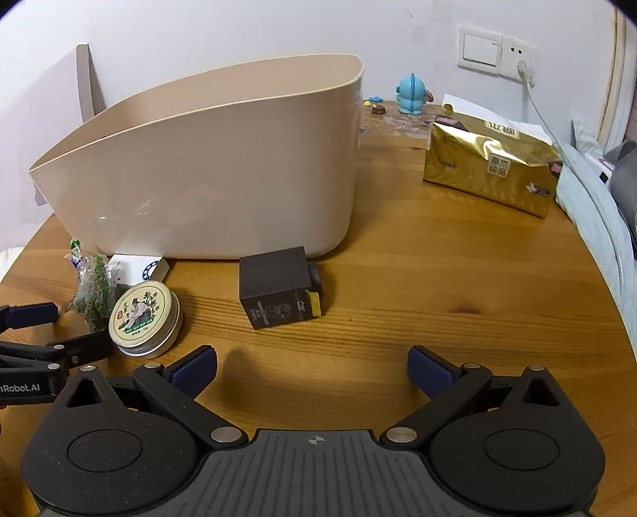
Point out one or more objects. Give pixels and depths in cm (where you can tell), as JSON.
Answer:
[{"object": "tin", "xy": [145, 318], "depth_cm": 16.4}, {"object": "gold foil packet", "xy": [494, 167], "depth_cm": 21.6}, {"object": "bag", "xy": [93, 294], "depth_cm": 16.4}, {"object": "blue figurine", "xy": [412, 95], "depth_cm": 38.8}, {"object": "dark box", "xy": [278, 292], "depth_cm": 15.5}, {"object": "white cable", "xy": [525, 71]}]

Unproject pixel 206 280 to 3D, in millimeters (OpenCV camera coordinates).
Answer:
(-81, 0, 208)

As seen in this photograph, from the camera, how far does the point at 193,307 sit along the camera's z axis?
193 millimetres

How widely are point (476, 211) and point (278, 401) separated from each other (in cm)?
22.8

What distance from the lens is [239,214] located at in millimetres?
170

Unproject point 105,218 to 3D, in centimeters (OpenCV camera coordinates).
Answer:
(-16.0, -4.6, 18.2)

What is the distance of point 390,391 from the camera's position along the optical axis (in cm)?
14.5

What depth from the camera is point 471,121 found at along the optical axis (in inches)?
8.85

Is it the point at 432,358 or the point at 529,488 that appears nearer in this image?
the point at 529,488

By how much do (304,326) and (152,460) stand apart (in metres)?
0.135

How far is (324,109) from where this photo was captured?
12.2cm

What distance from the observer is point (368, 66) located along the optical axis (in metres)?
0.435

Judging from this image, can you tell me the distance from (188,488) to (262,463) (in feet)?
0.051

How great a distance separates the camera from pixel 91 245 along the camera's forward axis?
219mm

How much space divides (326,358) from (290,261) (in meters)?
0.059

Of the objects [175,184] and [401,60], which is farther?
[401,60]

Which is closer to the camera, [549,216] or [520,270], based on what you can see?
[520,270]

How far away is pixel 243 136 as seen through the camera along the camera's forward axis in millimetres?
127
